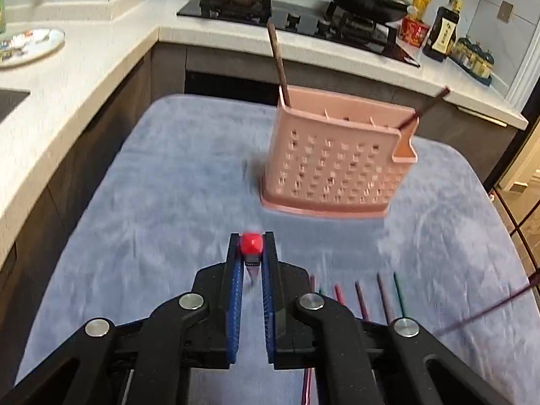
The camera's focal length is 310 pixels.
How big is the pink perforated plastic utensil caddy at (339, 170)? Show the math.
Physical size ≈ 16.0 cm
Endpoints: (330, 217), (354, 96)
Size in pixels = √((354 − 330)² + (217 − 96)²) = 123 px
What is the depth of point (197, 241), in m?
0.34
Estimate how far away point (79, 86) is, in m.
0.42
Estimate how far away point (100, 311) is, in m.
0.25
